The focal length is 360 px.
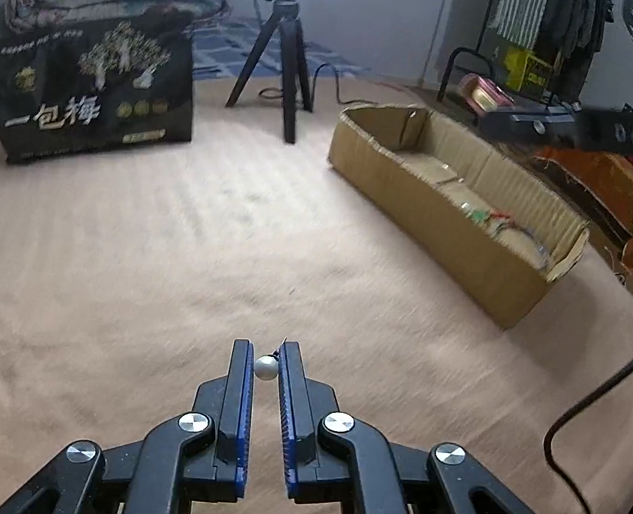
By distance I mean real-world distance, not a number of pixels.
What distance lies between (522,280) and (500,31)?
6.559 ft

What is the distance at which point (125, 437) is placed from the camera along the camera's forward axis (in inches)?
5.96

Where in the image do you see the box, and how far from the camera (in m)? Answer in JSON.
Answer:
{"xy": [456, 236], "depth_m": 0.273}

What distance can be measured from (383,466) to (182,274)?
0.207 m

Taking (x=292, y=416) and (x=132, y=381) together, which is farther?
(x=132, y=381)

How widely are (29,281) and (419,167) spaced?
0.413 m

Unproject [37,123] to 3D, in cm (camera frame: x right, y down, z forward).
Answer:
(-28.6, -14.5, 27.7)

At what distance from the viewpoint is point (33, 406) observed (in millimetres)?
142

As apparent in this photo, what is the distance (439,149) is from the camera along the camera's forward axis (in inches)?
17.15

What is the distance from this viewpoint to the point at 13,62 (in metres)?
0.231

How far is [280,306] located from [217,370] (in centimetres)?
6.3

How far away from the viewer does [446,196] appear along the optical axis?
0.866ft

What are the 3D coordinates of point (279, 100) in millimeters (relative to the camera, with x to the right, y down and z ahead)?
(-51, -240, 516)

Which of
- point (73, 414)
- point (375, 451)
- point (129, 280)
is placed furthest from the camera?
point (129, 280)

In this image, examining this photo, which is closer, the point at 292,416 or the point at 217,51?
the point at 292,416

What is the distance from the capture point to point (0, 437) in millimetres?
121

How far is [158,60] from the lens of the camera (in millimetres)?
309

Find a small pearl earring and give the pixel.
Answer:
(265, 369)

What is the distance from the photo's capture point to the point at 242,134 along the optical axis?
1.340ft

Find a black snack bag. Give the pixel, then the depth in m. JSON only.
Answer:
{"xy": [92, 95], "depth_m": 0.296}

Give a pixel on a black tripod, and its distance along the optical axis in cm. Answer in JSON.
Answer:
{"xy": [289, 60], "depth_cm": 38.7}
